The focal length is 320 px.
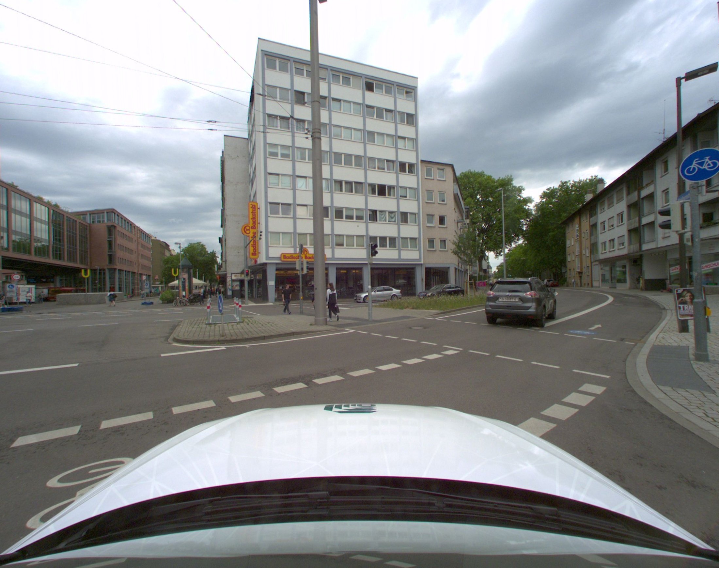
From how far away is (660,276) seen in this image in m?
33.6

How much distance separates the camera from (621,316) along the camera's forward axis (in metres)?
14.0

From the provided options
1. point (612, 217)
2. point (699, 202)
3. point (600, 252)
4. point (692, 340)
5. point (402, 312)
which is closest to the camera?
point (692, 340)

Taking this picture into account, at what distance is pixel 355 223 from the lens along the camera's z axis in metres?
33.2

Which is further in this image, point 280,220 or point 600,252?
point 600,252

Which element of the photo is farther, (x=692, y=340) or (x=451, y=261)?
(x=451, y=261)

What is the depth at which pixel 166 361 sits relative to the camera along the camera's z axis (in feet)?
21.9

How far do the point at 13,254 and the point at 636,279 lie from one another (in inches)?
3237

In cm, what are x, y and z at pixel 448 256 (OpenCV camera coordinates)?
(1056, -325, 3850)

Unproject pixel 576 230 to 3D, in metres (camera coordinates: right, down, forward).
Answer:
(38.77, -9.42, 58.81)

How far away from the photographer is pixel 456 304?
18.0 metres

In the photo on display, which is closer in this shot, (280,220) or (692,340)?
(692,340)

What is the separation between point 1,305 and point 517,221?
82391 millimetres

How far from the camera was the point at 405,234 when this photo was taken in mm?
35701

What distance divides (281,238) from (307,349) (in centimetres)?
2402

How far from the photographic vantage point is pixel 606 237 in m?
45.0

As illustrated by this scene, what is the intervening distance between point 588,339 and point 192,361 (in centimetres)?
1010

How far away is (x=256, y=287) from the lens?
41.1 m

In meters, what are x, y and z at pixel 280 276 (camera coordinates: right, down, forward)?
(-8.70, -0.88, 34.02)

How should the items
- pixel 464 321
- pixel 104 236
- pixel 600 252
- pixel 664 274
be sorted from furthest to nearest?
1. pixel 104 236
2. pixel 600 252
3. pixel 664 274
4. pixel 464 321

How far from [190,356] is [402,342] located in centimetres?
526

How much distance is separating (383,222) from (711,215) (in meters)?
27.5

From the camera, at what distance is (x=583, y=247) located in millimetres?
54574
